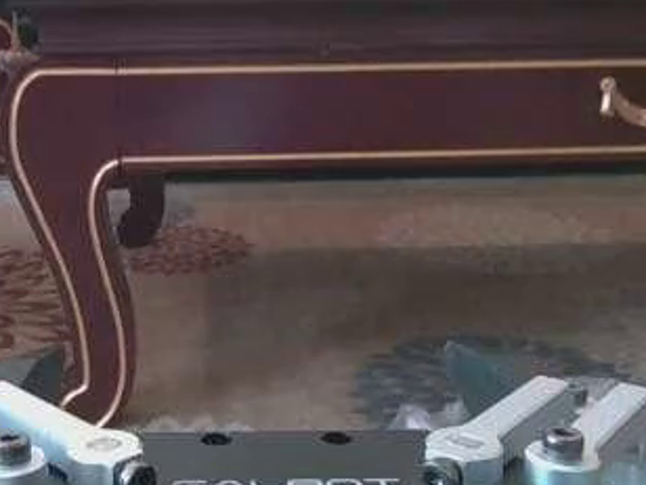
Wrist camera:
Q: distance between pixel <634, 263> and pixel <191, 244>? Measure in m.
Straight line: 0.792 m.

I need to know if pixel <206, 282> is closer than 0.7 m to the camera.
no

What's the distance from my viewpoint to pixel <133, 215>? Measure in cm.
153.8 cm.

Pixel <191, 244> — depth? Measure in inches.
Roughly 62.2 in.

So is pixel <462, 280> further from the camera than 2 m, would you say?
no

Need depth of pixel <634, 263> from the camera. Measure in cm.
153.0 cm, roughly.

